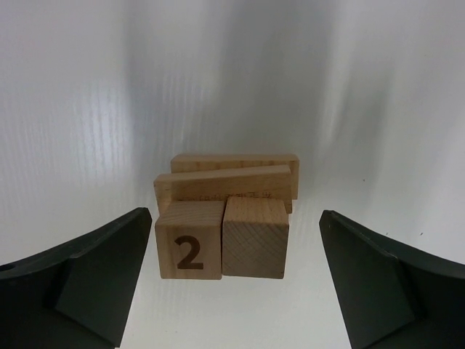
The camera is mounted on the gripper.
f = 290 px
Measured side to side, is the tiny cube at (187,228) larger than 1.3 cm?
yes
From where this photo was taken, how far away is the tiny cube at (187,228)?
I'd say 13.0 cm.
